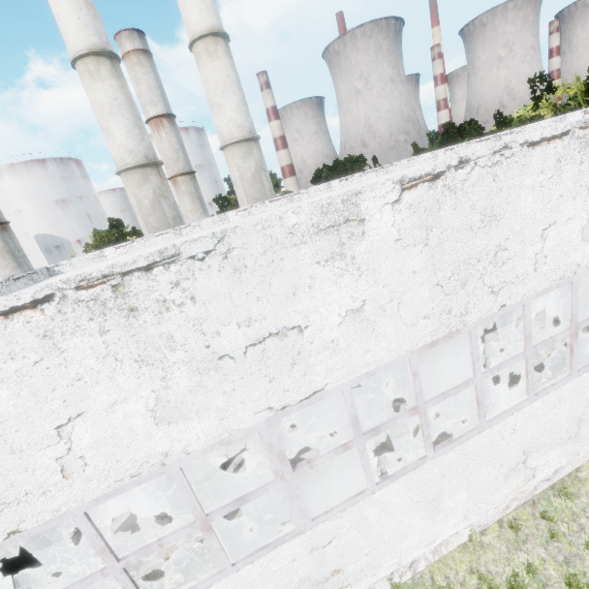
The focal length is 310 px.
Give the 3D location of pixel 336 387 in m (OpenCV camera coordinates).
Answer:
(0.68, 1.48, 4.95)

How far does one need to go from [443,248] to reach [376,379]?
9058 mm

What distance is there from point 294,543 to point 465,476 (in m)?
3.72

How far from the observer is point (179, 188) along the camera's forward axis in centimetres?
6362

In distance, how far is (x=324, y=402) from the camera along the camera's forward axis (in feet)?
40.8

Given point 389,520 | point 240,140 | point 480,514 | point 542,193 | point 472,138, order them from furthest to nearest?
1. point 472,138
2. point 240,140
3. point 480,514
4. point 389,520
5. point 542,193

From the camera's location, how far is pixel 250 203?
22.3 meters

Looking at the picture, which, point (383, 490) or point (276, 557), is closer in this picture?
point (276, 557)

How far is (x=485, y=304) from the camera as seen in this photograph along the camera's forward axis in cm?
548

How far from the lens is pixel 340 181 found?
2303 centimetres

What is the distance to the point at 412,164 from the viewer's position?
78.5 ft

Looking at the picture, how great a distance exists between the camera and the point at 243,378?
4387 millimetres

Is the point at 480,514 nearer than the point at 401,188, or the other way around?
the point at 401,188

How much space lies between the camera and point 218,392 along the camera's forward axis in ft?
14.2

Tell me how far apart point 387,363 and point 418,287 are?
1359mm

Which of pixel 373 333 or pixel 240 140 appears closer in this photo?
pixel 373 333

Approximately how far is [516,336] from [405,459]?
7.76 meters

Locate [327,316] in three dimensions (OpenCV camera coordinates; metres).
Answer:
(0.50, 0.32, 4.57)

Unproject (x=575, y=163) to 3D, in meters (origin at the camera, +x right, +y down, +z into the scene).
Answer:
(4.93, -2.30, 5.37)

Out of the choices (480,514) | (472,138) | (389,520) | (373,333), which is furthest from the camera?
(472,138)

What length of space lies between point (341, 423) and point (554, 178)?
30.3 feet

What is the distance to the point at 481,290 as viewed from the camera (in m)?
5.37

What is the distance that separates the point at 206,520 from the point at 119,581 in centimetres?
142
